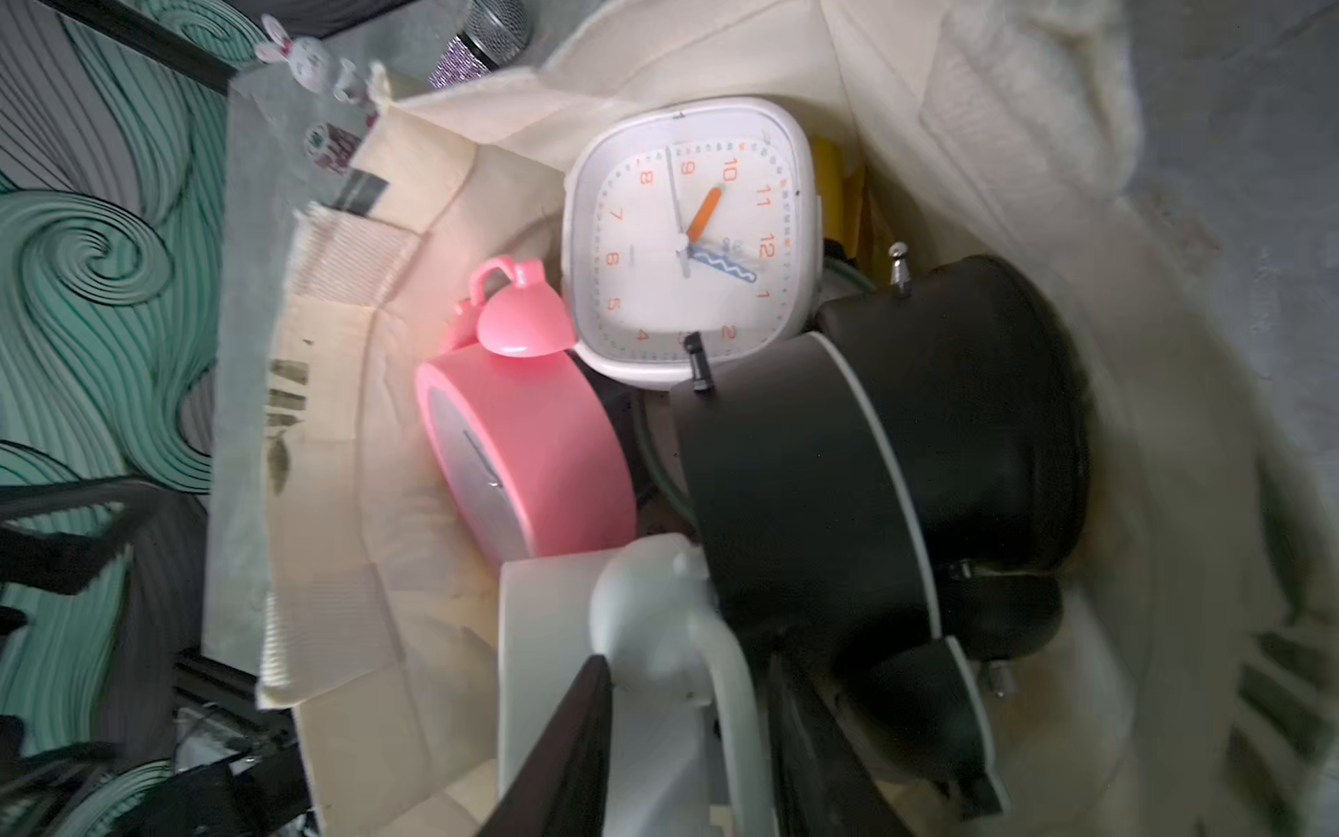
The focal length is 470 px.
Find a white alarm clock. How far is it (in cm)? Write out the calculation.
Location: (690, 219)
Edges: (562, 266), (820, 221)
Size in pixels = √((820 − 562)² + (266 − 221)²) = 262 px
Real size ≈ 9.2 cm
Depth = focal length × real size ÷ size in pixels = 470 × 9.2 ÷ 262 = 16.5 cm
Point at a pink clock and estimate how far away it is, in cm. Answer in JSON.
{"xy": [527, 451], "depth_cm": 15.7}
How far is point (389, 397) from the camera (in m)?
0.199
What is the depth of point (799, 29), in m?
0.136
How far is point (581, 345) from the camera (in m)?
0.169
